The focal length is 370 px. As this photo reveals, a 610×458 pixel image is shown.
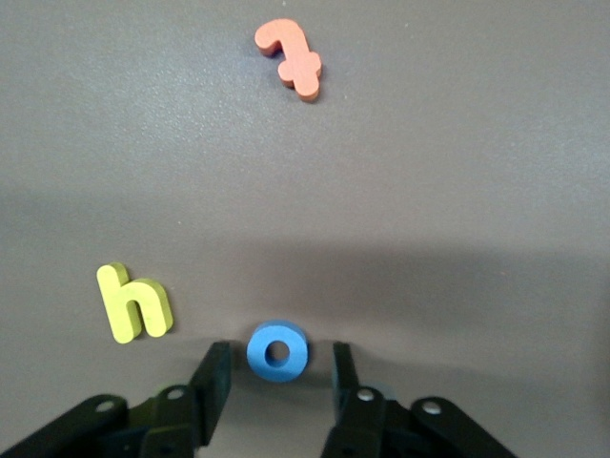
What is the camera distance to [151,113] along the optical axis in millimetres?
150

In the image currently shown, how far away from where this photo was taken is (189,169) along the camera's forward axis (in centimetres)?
15.2

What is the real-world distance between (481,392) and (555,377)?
1.24 inches

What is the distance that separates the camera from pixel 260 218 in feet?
0.502

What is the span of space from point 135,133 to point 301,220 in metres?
0.077

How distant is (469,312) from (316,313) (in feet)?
0.210

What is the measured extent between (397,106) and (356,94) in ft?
0.056

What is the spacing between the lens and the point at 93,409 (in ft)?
0.346

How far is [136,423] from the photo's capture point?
0.110 m

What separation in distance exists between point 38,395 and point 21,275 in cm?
5.5

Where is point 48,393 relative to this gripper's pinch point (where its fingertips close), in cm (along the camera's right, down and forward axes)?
(-10.6, 1.4, 0.1)

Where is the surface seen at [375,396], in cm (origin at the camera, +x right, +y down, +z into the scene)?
(2.1, 5.2, 11.4)

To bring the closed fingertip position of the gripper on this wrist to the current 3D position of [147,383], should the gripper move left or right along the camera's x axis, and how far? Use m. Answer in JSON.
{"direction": "left", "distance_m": 0.060}

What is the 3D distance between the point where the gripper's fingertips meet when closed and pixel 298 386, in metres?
0.012

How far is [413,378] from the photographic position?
0.158m

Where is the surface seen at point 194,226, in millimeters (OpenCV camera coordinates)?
(-47, -2, 154)

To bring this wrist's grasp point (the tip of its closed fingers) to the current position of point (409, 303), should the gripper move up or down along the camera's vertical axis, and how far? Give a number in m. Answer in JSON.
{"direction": "up", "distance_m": 0.029}

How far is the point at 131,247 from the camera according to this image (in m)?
0.156

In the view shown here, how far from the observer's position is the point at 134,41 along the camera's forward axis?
147 millimetres

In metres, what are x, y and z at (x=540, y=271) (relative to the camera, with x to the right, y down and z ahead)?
(0.097, 0.017, 0.152)

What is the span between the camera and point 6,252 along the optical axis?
15.8 centimetres

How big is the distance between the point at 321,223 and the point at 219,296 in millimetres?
53
